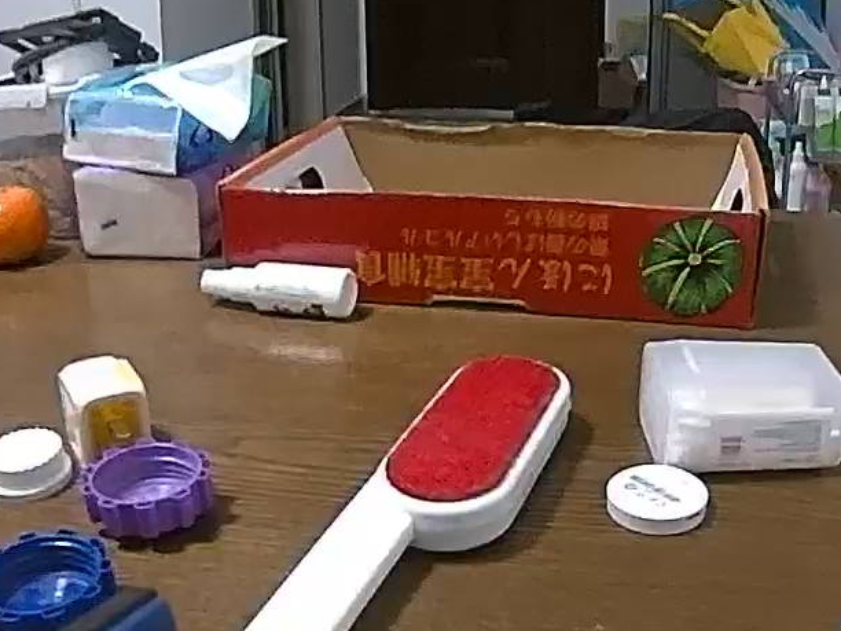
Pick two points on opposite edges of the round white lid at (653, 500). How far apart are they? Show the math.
Actual size ≈ 4.2 cm
Edge pixels: (605, 500), (709, 500)
Size in the image = 709 − 605 = 104 px
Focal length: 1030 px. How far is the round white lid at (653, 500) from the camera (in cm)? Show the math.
Depth = focal length × actual size ÷ size in the image = 1030 × 4.2 ÷ 104 = 41.6 cm
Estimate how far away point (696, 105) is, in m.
3.17
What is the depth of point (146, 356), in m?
0.55
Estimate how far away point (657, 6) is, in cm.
316.8
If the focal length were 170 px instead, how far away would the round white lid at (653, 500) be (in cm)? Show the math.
Depth = focal length × actual size ÷ size in the image = 170 × 4.2 ÷ 104 = 6.9 cm
